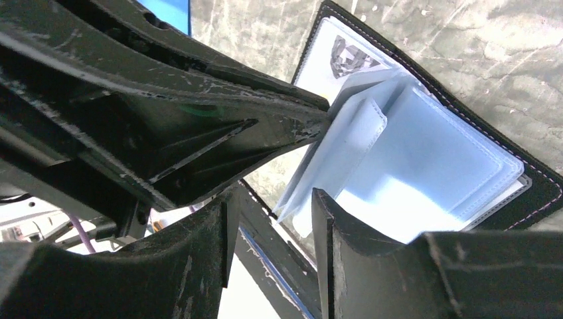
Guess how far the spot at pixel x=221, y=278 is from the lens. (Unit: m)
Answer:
Looks like 0.106 m.
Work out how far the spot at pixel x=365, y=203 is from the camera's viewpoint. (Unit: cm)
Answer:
Depth: 18.3 cm.
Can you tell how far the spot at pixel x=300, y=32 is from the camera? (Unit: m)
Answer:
Maybe 0.207 m.
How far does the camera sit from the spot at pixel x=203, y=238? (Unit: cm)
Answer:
Looks like 8.6 cm.
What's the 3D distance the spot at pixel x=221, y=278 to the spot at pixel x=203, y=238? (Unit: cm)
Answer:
About 2.9 cm, straight-line.
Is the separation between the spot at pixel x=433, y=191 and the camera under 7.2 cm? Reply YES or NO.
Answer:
NO
